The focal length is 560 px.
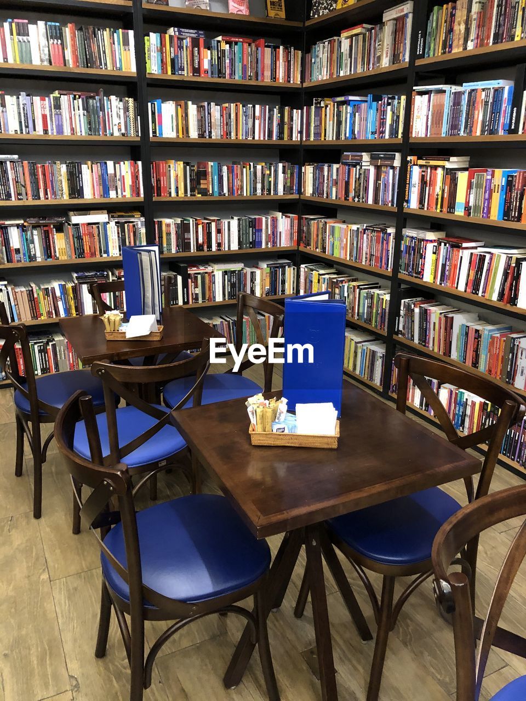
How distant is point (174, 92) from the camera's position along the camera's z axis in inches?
151

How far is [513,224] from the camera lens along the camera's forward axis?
2508mm

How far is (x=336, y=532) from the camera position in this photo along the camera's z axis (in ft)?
4.98

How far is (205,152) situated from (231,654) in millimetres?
3365

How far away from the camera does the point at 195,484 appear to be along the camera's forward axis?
223 centimetres

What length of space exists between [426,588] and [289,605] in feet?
1.65

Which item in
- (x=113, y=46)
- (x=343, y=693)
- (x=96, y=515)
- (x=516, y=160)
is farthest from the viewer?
(x=113, y=46)

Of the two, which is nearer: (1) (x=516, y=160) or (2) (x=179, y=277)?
(1) (x=516, y=160)

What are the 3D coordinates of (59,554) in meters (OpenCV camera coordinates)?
(-0.78, 0.78, 2.14)

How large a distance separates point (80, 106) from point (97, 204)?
1.89 feet

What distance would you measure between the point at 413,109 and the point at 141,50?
1.68 metres

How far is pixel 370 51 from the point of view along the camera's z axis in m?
3.30

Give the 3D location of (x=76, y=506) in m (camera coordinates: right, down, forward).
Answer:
(-0.76, 0.64, 2.26)

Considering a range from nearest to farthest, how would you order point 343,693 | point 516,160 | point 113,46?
1. point 343,693
2. point 516,160
3. point 113,46

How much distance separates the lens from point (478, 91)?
102 inches

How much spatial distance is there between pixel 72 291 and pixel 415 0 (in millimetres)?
2603

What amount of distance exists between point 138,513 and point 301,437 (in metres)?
0.53

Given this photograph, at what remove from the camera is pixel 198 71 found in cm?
360

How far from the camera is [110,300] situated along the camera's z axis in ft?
12.3

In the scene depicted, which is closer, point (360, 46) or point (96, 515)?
point (96, 515)

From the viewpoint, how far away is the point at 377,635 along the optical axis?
5.08ft

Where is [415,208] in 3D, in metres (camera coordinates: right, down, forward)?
(0.85, -0.79, 3.09)

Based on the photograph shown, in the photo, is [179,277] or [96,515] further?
[179,277]
